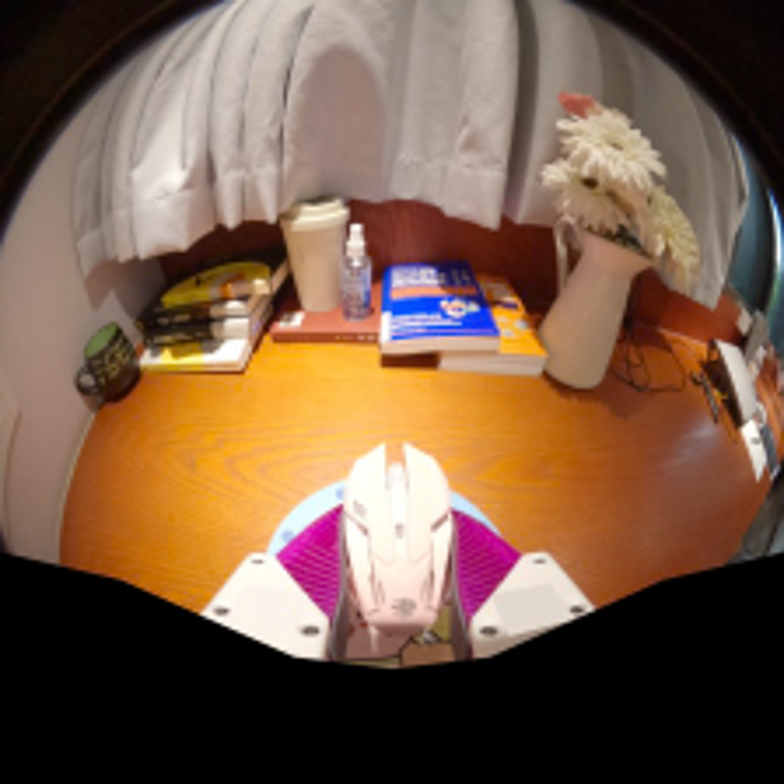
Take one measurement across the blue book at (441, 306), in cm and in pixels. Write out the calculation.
Real size ≈ 14.3 cm
Edge pixels: (383, 306), (488, 306)
Apparent size = 488 − 383 = 105 px
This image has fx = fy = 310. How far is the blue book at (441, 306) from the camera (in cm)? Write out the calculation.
Depth = focal length × real size / apparent size = 310 × 14.3 / 105 = 42.2 cm
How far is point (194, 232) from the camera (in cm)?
24.2
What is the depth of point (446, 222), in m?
0.438
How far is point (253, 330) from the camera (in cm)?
39.4
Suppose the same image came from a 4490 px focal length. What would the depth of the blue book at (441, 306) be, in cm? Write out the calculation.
Depth = focal length × real size / apparent size = 4490 × 14.3 / 105 = 611.5 cm
